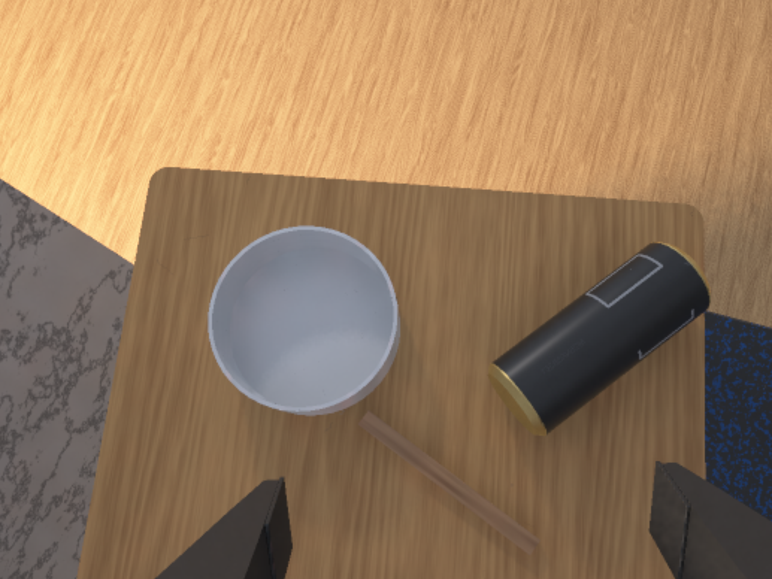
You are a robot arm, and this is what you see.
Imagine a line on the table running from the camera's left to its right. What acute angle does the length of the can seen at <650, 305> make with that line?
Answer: 36°
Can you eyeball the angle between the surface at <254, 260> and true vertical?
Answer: 1°
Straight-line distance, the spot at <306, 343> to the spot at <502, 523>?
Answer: 6.5 inches
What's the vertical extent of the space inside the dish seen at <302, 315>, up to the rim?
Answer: 1.3 inches
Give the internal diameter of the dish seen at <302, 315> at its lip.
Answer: 4.3 inches
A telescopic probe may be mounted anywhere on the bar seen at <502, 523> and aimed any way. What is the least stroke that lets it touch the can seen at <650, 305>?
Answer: 1.9 inches
